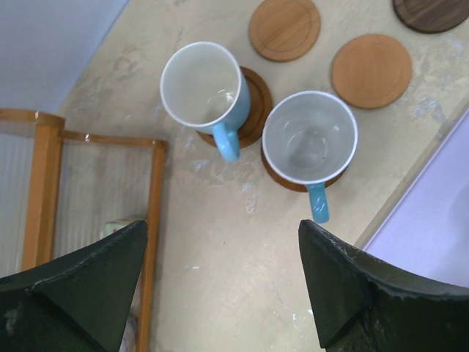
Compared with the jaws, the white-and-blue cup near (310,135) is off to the right.
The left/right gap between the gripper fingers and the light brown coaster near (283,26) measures 6.9 centimetres right.
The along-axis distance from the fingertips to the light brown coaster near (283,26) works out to 30.7 centimetres.
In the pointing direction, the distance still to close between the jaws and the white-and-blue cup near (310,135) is 18.7 centimetres.
